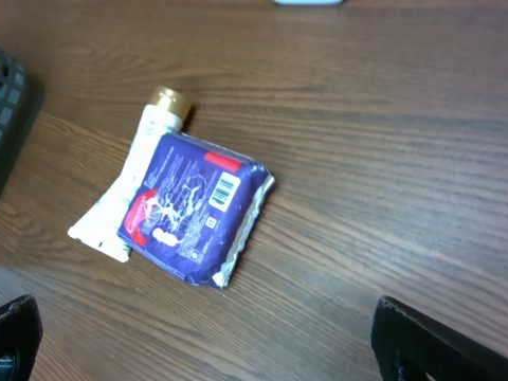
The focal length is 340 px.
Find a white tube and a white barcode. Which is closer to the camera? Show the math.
White tube: at (93, 231), depth ≈ 40.5 cm
White barcode: at (230, 181), depth ≈ 31.5 cm
Compare the depths: 31.5 < 40.5
Answer: white barcode
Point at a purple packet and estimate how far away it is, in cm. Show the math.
Position in the image: (192, 215)
Edges: (166, 270), (223, 147)
Size in pixels = √((223 - 166)² + (270 - 147)²) = 136 px
Physical size ≈ 13.2 cm
Distance from the camera = focal length · physical size / size in pixels = 340 · 13.2 / 136 = 33.0 cm
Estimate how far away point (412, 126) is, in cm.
30.8
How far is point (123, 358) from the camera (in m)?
0.397
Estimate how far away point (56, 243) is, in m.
0.488
